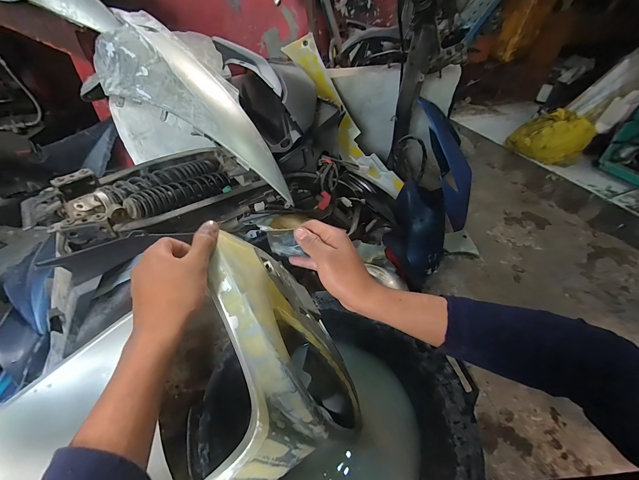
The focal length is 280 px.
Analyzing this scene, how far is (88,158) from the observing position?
2.989 feet

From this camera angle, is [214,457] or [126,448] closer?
[126,448]

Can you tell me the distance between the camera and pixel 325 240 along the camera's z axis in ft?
1.115

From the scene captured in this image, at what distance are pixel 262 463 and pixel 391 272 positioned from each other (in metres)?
0.618

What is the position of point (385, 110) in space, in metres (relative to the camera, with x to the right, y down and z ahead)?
(0.250, -0.489, 1.063)

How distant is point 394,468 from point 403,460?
0.025 meters

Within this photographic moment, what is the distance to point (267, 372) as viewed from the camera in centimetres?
33.7

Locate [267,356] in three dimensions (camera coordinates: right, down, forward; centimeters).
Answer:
(-6.2, 13.7, 33.2)

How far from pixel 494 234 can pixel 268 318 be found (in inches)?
42.52

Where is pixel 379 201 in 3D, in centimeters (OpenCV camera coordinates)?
(20.4, -13.0, 96.0)

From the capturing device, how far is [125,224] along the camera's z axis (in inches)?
19.89

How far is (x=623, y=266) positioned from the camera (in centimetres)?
100.2

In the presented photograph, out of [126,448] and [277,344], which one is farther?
[277,344]

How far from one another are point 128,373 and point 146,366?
13 mm

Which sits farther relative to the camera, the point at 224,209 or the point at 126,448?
the point at 224,209

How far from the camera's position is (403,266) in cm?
88.5

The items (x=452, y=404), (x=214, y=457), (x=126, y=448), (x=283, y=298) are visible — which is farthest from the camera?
(x=452, y=404)

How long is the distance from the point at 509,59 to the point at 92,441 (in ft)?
7.395

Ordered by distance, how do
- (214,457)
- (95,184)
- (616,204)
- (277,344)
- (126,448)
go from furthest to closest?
(616,204), (95,184), (214,457), (277,344), (126,448)

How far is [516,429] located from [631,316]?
0.573 metres

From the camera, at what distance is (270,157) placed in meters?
0.582

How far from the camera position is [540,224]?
1.138 metres

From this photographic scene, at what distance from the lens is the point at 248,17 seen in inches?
51.30
